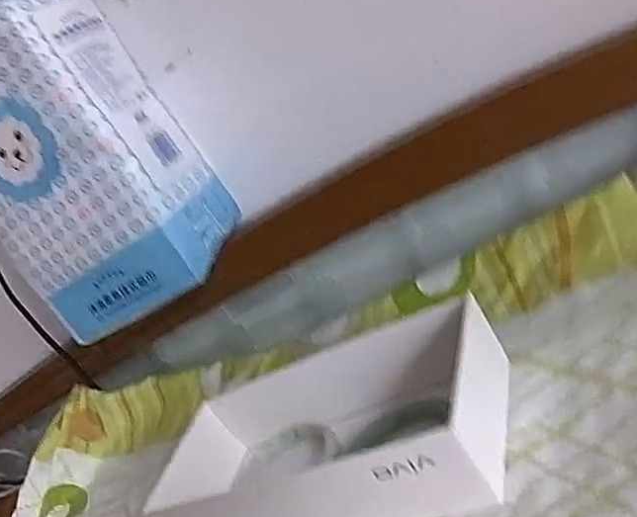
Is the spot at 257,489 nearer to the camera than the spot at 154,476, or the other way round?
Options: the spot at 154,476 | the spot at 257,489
the spot at 257,489
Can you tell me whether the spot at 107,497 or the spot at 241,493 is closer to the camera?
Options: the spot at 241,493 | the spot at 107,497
the spot at 241,493
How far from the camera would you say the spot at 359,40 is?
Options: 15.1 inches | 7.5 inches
15.1 inches
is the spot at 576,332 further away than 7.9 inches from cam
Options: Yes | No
Yes
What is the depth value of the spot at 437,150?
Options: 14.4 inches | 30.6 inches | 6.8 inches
14.4 inches
